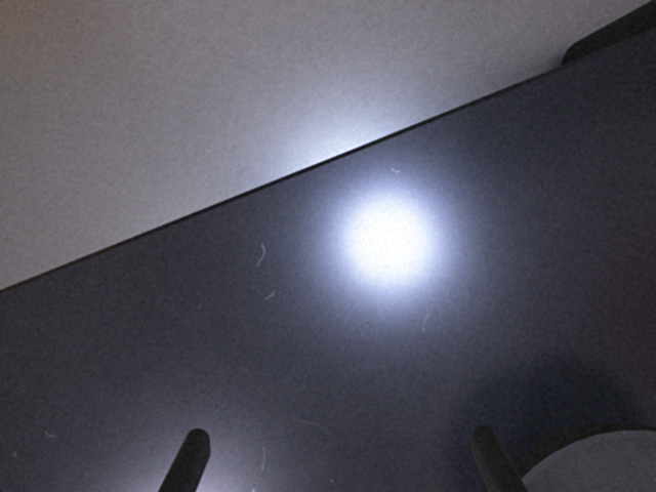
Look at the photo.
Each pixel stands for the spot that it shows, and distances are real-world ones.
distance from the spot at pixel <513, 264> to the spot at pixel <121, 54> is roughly 815mm
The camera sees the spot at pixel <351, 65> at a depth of 833mm.
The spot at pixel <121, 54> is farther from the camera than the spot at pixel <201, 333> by 606mm.
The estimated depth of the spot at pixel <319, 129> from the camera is 849mm.
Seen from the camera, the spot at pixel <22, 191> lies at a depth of 873mm.
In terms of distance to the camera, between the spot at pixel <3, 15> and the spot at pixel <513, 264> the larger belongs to the spot at pixel <3, 15>.
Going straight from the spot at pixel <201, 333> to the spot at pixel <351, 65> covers 698mm.
